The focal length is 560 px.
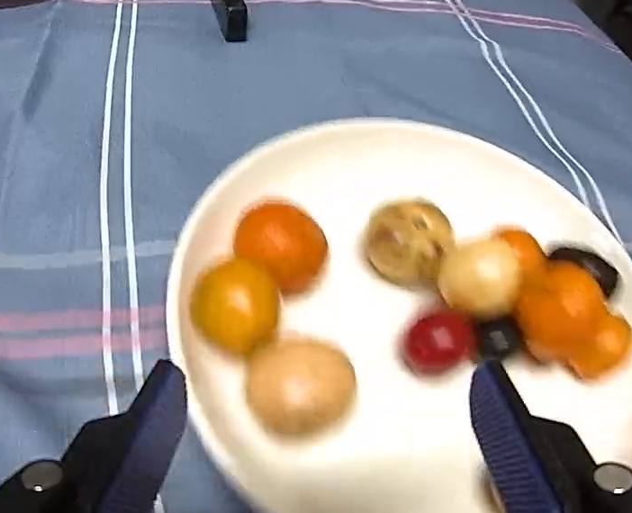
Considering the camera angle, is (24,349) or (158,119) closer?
(24,349)

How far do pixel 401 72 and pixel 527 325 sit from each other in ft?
0.79

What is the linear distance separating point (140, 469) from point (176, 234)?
0.649 feet

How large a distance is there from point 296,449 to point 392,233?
11.0cm

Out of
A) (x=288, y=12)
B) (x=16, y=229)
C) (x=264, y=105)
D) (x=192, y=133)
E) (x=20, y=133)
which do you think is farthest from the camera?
(x=288, y=12)

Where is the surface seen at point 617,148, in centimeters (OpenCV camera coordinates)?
(24.6, -8.5, 39.8)

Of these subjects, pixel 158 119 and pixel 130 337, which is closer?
pixel 130 337

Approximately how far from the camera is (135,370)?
0.750ft

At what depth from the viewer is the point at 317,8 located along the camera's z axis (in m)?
0.45

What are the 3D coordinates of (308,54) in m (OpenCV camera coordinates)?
(-0.006, -0.156, 0.409)

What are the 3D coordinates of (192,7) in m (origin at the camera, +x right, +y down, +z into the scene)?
(-0.108, -0.213, 0.434)

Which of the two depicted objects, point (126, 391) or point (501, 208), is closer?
point (126, 391)

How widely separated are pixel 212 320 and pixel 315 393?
49 millimetres

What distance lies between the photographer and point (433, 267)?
0.26 meters

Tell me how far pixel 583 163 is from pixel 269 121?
234mm

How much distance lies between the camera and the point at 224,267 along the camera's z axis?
0.22 meters

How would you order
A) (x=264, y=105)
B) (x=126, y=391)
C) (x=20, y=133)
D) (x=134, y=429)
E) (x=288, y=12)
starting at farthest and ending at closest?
1. (x=288, y=12)
2. (x=264, y=105)
3. (x=20, y=133)
4. (x=126, y=391)
5. (x=134, y=429)

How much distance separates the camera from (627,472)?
0.07 meters

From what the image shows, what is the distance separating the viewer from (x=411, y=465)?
223 mm

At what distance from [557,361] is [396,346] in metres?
0.08

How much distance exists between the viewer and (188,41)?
400 millimetres

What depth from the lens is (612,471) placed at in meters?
0.08

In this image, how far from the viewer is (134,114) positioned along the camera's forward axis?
331mm
